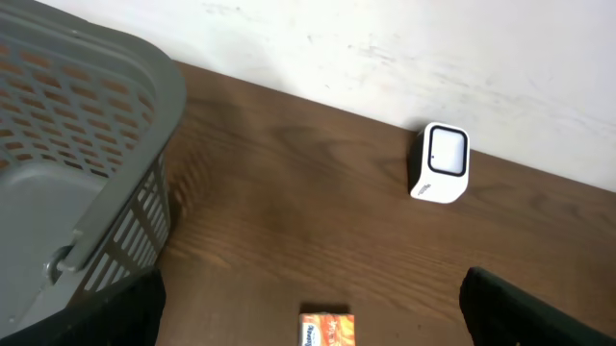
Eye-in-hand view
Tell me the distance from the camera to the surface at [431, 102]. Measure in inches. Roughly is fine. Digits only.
23

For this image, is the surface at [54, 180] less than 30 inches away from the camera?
yes

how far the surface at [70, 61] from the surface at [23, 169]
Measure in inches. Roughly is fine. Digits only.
11

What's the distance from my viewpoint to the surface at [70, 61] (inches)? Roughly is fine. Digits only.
11

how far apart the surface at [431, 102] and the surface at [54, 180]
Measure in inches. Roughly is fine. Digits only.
25

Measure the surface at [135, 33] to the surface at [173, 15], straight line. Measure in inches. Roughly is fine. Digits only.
4

